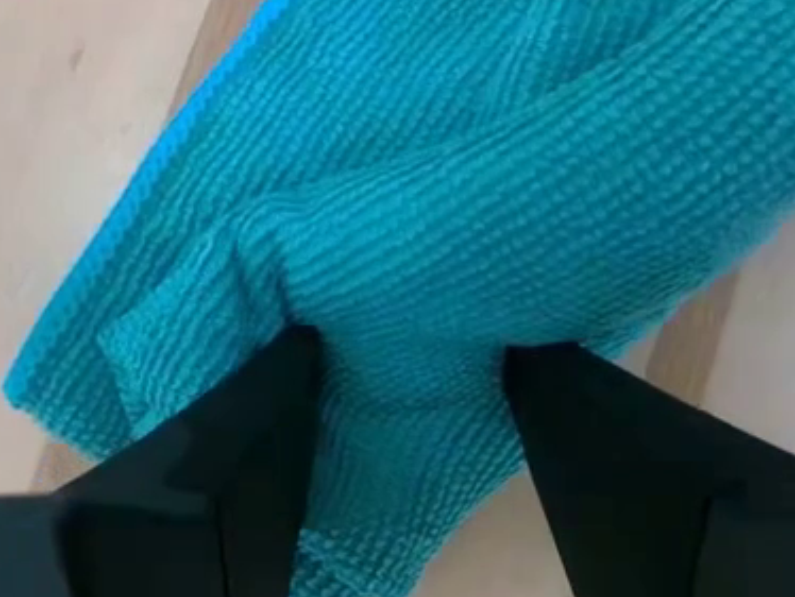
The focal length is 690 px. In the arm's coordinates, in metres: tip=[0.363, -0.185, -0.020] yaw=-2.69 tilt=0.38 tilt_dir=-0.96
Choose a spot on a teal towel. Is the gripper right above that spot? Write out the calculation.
Teal towel: pixel (394, 304)
Spot straight below the gripper: (409, 359)
Gap right in the image ~ -0.003 m
Gap up in the image ~ 0.010 m
Image right, in the arm's axes = (cos(yaw), sin(yaw)) = (cos(-2.69), sin(-2.69)) = (-0.900, -0.436)
Image up, in the arm's axes = (-sin(yaw), cos(yaw)) = (0.436, -0.900)
Move = gap right * image right + gap up * image up = -0.003 * (-0.900, -0.436) + 0.010 * (0.436, -0.900) = (0.007, -0.008) m
Target = tip + move = (0.363, -0.185) + (0.007, -0.008) = (0.370, -0.193) m
Distance to move = sqrt(0.007**2 + (-0.008)**2) = 0.011 m
Lined up (within 0.02 m)? 0.011 < 0.02, so yes
